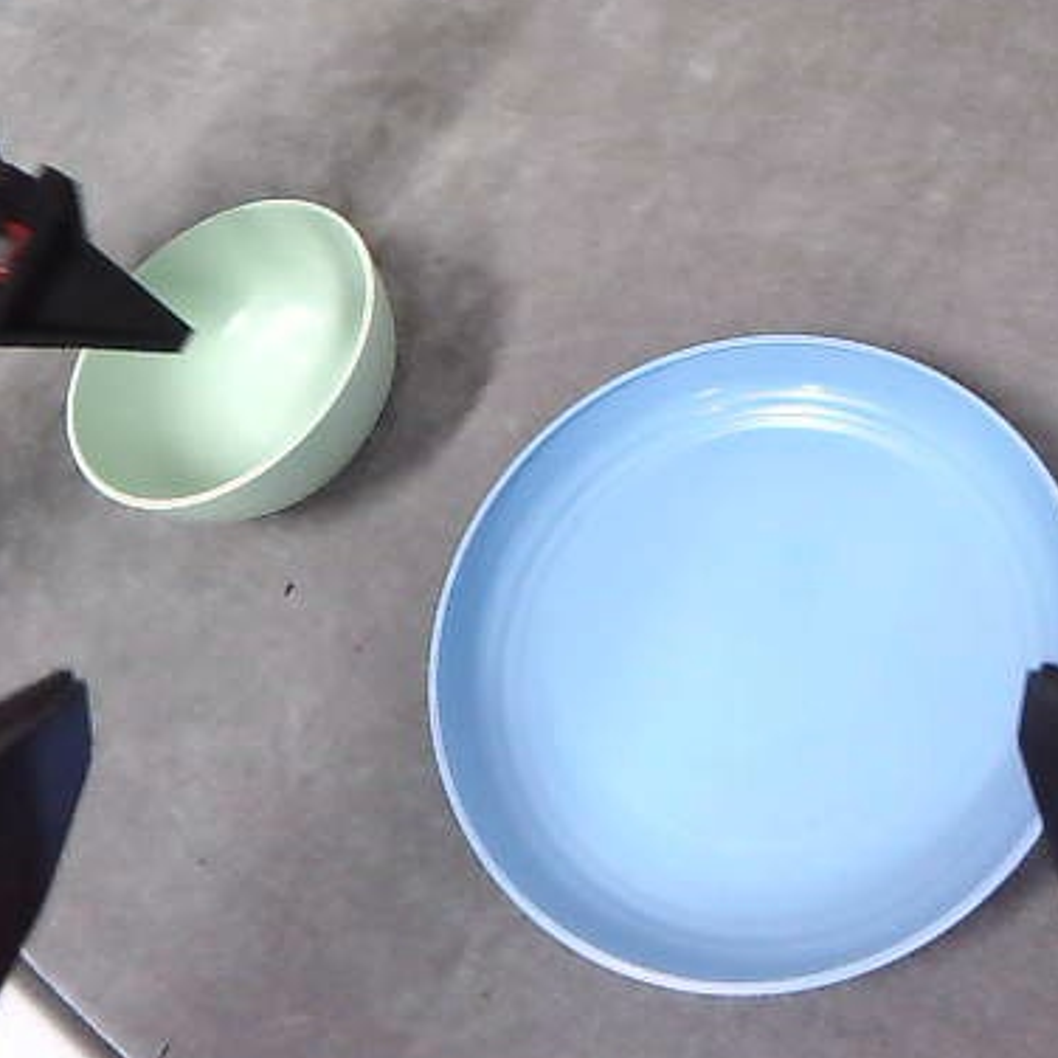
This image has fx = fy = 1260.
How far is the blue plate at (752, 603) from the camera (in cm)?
36.5
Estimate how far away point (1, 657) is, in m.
0.514
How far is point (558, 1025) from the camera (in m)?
0.361
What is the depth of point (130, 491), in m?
0.471
